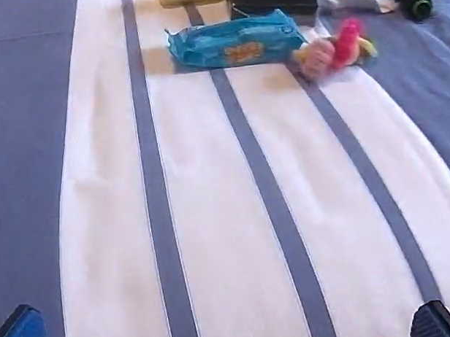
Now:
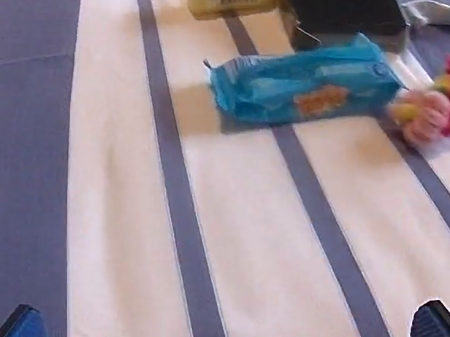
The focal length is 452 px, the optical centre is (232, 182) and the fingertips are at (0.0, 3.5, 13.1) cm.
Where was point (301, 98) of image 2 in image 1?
[230, 50]
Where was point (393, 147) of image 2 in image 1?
[295, 81]
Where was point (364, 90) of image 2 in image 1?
[275, 44]
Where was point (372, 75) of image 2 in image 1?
[280, 33]
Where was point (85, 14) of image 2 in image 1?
[81, 6]
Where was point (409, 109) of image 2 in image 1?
[304, 52]
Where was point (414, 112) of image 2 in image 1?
[307, 54]
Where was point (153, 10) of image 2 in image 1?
[133, 3]
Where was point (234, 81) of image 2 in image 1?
[184, 40]
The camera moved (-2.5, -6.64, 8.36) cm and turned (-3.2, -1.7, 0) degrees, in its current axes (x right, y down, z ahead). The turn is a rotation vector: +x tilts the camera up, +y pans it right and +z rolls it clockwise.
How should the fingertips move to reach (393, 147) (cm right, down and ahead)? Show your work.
Match in image 1: (295, 81)
Lens distortion: small
Without the rotation = (295, 81) rotated by (3.2, 1.7, 0) degrees = (310, 54)
Shift in y = 54 − 147 = -93 px
Pixels from centre = 54 − 182 = -128 px
Depth = (focal length × move down − pixels from centre × move ahead) / shift = (452 × (-6.64) − (-128) × 8.36) / (-93) = (-3001.28 − (-1070.08)) / (-93) = -1931.2 / (-93) = 20.8 cm
Right of the camera ≈ 7.7 cm
Down from the camera ≈ -1.7 cm
From the fingertips = (right, down, depth) − fingertips = (7.7, -1.7, 20.8) − (0.0, 3.5, 13.1) = (7.7, -5.2, 7.7) cm
Between the fingers? no
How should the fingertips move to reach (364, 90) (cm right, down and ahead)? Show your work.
Match in image 1: (275, 44)
Lens distortion: small
Without the rotation = (275, 44) rotated by (3.2, 1.7, 0) degrees = (290, 15)
Shift in y = 15 − 90 = -75 px
Pixels from centre = 15 − 182 = -167 px
Depth = (focal length × move down − pixels from centre × move ahead) / shift = (452 × (-6.64) − (-167) × 8.36) / (-75) = (-3001.28 − (-1396.12)) / (-75) = -1605.16 / (-75) = 21.4 cm
Right of the camera ≈ 6.5 cm
Down from the camera ≈ -4.6 cm
From the fingertips = (right, down, depth) − fingertips = (6.5, -4.6, 21.4) − (0.0, 3.5, 13.1) = (6.5, -8.1, 8.3) cm
Between the fingers? no
